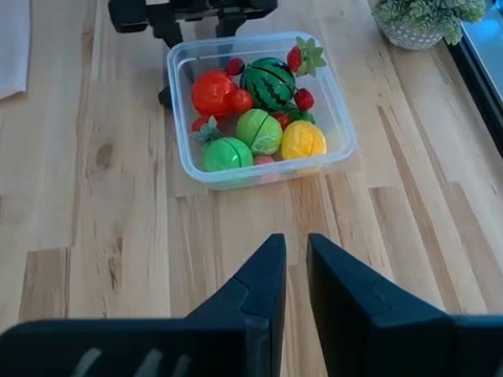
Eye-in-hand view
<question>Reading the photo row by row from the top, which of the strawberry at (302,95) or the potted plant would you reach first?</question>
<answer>the potted plant</answer>
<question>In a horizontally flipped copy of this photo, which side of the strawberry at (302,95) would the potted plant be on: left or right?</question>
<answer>left</answer>
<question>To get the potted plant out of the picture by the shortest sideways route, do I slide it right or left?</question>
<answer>right</answer>
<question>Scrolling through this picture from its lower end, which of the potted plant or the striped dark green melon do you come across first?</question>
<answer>the striped dark green melon</answer>
